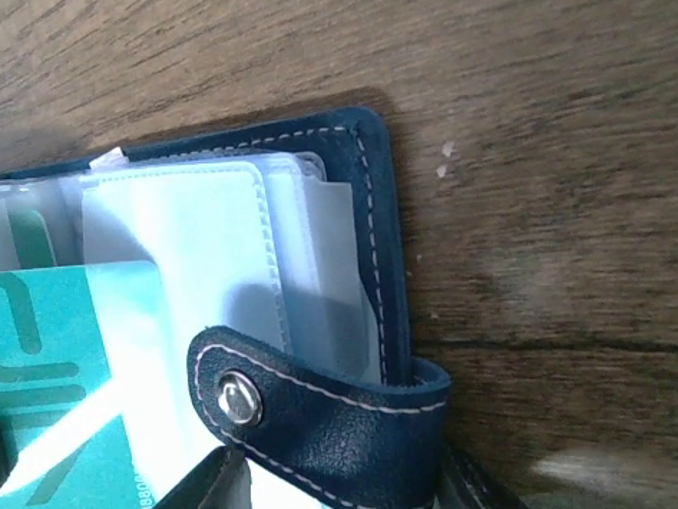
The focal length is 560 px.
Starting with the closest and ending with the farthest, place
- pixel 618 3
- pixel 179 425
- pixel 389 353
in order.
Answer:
pixel 618 3
pixel 389 353
pixel 179 425

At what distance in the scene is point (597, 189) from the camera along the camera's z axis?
7.1 cm

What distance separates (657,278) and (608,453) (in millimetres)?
27

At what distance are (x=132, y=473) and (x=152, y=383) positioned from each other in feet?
0.089

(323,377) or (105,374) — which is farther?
(105,374)

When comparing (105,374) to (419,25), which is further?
(105,374)

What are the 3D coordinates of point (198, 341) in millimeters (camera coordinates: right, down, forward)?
(-23, 14, 90)

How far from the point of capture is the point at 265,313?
93mm

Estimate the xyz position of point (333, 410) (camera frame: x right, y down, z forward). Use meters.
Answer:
(-0.001, 0.022, 0.079)

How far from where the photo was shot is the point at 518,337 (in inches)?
3.23

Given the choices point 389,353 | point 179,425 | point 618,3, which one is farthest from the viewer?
point 179,425

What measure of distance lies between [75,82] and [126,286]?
0.047 m

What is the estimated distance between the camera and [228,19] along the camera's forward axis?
0.312ft

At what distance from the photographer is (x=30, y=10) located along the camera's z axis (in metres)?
0.124

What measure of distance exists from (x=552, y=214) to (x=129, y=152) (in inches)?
3.37

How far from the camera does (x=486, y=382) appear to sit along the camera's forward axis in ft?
0.285

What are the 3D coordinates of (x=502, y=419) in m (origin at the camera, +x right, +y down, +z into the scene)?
(0.026, 0.026, 0.087)

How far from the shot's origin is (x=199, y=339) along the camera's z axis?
0.296 ft

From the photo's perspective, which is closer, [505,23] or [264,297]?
[505,23]

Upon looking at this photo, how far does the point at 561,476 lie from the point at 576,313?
0.027 metres

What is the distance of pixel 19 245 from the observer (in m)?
0.129

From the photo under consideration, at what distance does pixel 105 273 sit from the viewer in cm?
11.3

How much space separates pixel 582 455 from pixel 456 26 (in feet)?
0.208
